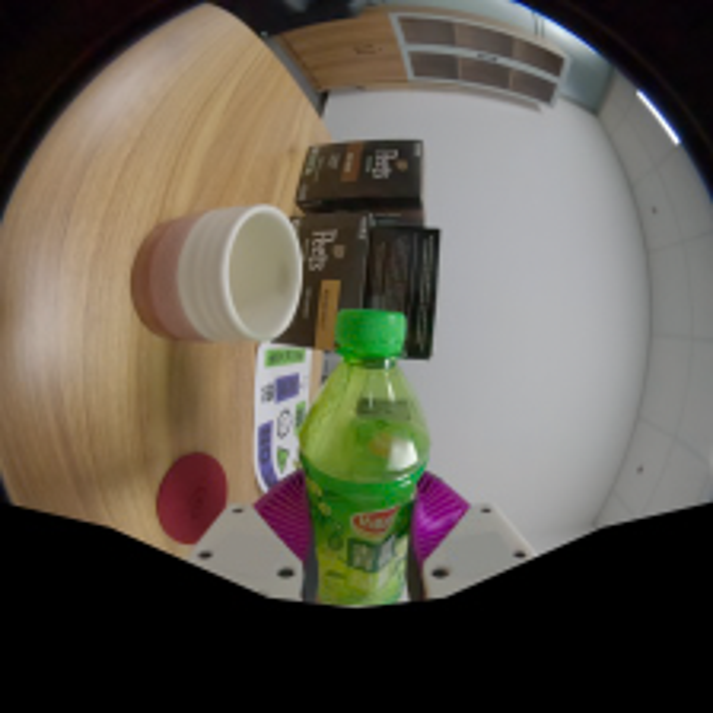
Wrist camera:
distance the green plastic bottle at (x=361, y=463) to the point at (x=338, y=555) - 0.055 metres.
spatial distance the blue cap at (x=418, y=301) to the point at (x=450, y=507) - Not in this picture.
